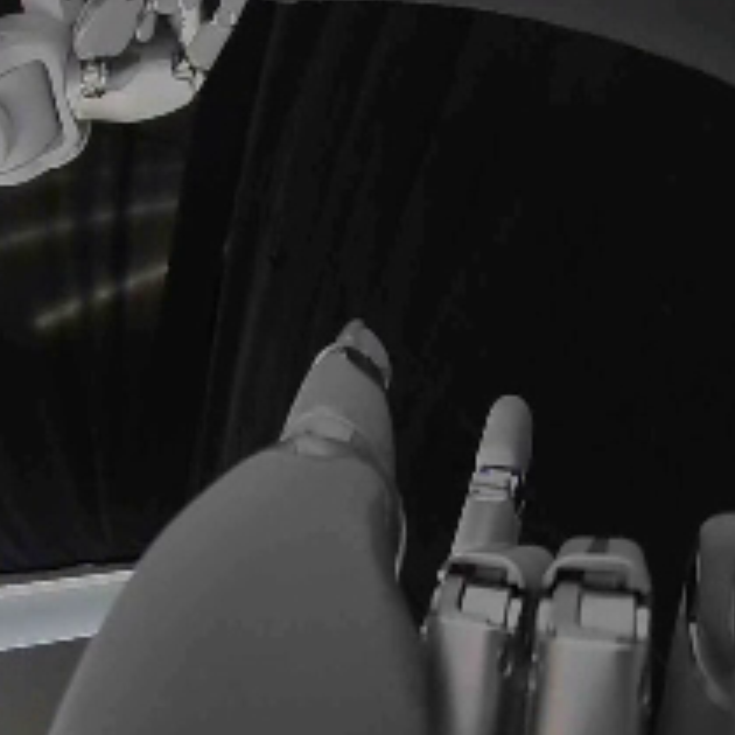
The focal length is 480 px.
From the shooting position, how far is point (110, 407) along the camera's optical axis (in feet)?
4.630

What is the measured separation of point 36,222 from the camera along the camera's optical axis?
1.125 metres

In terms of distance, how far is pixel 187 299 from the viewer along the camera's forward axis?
138.8 cm

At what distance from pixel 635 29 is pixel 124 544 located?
6.215 feet

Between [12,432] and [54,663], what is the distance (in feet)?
2.295

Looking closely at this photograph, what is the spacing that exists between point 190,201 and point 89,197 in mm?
283

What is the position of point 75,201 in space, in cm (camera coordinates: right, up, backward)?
(-78.4, 39.8, -115.3)

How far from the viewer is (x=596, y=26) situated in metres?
0.244

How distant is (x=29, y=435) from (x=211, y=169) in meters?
0.890

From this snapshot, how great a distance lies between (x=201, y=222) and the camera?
131.4 cm

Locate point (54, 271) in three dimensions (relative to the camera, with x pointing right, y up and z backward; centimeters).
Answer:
(-88.1, 26.0, -119.4)

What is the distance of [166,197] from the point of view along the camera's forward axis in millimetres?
1257

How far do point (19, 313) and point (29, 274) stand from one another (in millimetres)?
101

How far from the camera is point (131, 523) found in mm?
1597

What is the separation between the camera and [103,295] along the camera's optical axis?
4.202ft

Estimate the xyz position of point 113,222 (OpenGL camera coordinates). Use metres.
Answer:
(-0.697, 0.352, -1.221)

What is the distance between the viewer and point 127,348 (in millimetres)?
1369
